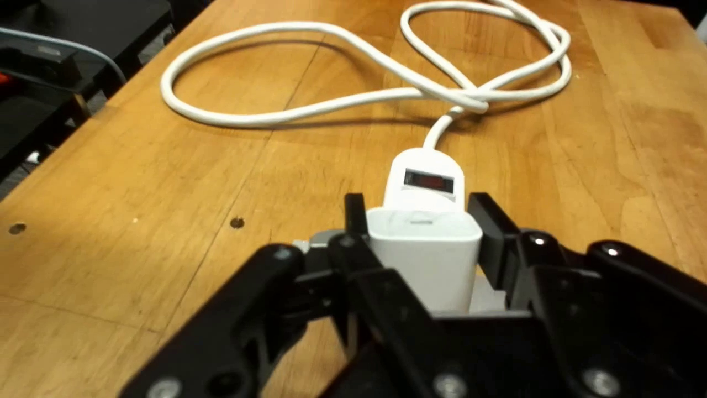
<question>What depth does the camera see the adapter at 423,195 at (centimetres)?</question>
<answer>25.6 cm</answer>
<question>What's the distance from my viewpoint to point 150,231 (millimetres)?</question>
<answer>262 mm</answer>
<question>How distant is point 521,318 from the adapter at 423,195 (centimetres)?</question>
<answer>16.5 cm</answer>
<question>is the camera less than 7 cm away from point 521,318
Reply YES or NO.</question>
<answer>NO</answer>
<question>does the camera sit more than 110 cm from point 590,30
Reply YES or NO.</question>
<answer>NO</answer>
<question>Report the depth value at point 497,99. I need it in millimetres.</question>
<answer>360 mm</answer>
